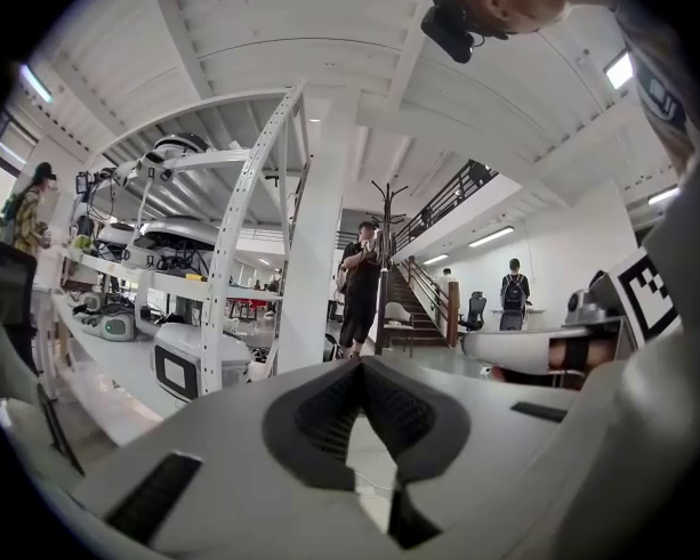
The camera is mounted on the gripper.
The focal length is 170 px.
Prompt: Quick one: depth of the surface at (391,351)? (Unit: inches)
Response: About 90.6 in

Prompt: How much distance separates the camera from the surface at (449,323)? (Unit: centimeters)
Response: About 276.8 cm

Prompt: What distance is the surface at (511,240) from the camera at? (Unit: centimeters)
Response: About 252.5 cm

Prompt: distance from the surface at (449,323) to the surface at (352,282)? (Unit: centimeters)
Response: About 220.1 cm

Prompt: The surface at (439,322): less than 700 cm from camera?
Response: Yes

